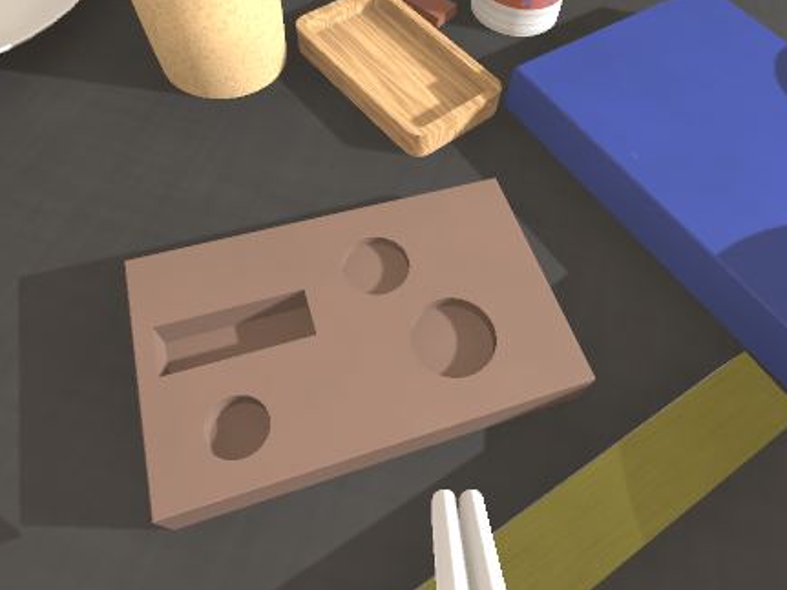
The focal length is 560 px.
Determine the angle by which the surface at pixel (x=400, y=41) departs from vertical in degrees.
89 degrees
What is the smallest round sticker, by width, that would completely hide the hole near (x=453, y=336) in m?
0.03 m
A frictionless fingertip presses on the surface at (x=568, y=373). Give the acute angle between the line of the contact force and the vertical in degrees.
1 degree
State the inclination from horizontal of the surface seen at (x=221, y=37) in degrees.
89 degrees
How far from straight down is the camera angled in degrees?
28 degrees
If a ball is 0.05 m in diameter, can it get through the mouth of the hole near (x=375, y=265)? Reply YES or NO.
NO
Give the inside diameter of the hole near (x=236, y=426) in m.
0.02 m
